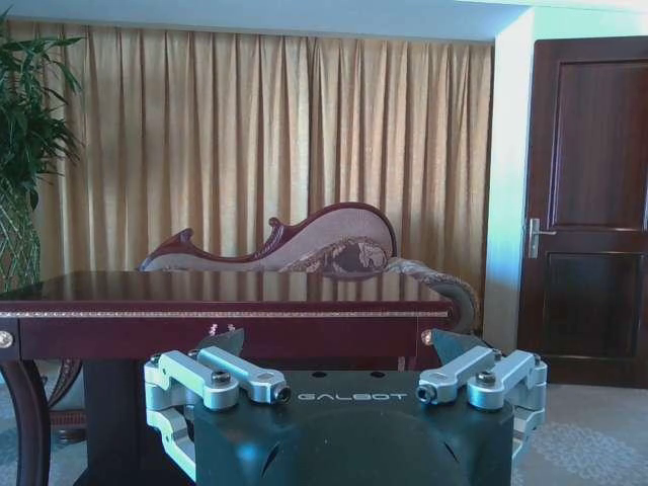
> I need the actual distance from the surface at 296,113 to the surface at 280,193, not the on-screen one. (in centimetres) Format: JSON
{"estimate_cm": 62.2}
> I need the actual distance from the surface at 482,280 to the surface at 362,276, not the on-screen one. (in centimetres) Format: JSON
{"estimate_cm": 229.8}
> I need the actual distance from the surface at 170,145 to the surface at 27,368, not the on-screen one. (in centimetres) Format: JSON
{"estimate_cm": 229.6}
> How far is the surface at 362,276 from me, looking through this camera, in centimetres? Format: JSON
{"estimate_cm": 133.7}
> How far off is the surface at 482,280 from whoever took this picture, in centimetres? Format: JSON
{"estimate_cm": 328.6}
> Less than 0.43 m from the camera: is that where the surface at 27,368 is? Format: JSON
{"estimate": false}
